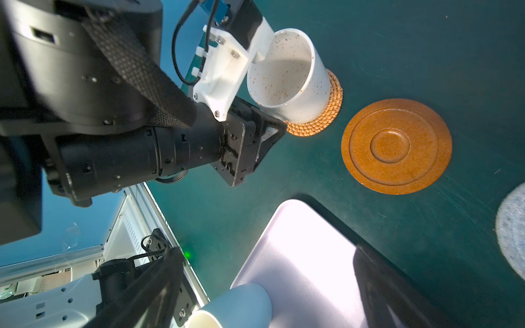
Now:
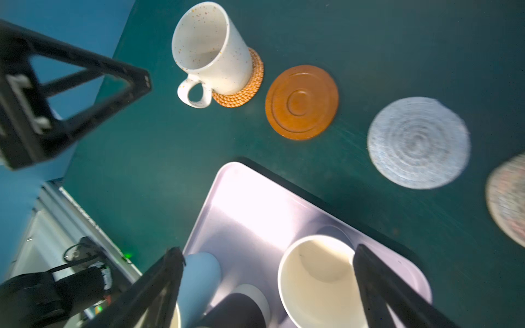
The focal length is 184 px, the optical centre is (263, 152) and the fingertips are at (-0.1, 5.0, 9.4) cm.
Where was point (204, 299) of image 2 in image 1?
out of view
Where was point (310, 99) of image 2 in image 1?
[405, 145]
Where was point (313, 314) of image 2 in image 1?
out of view
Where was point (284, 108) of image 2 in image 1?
[366, 149]
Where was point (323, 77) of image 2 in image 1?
[429, 118]
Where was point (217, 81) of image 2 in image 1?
[292, 115]
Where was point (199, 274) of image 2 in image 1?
[249, 305]
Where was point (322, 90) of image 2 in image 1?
[426, 135]
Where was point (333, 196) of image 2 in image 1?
[425, 276]
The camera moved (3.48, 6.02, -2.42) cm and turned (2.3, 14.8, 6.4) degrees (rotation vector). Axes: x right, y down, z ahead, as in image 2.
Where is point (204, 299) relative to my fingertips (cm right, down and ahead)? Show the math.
Same point in image 1: out of view, so can't triangulate
Depth by eye ≈ 23.8 cm
Right of the camera ≈ -7.7 cm
Down from the camera ≈ 17.9 cm
Offset = (right, down, depth) − fingertips = (-7.7, 17.9, 23.8) − (-0.1, 5.0, 9.4) = (-7.6, 12.9, 14.4) cm
Between the fingers? no
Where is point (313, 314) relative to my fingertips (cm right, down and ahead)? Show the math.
Same point in image 1: out of view, so can't triangulate
Depth by eye ≈ 18.4 cm
Right of the camera ≈ 5.0 cm
Down from the camera ≈ 15.2 cm
Offset = (right, down, depth) − fingertips = (5.0, 15.2, 18.4) − (-0.1, 5.0, 9.4) = (5.1, 10.2, 9.0) cm
Between the fingers? no
